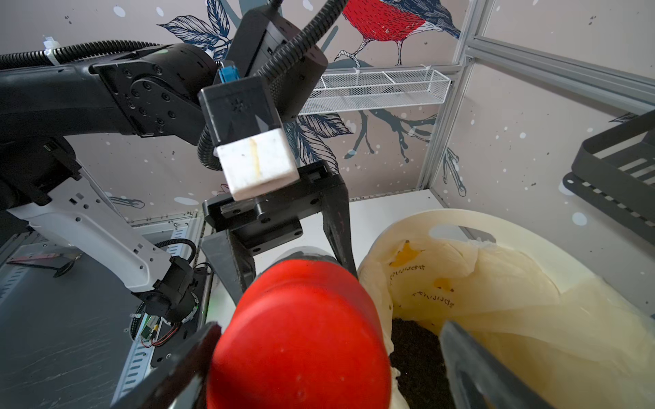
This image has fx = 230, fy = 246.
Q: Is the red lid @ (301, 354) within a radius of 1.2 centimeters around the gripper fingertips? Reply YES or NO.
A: NO
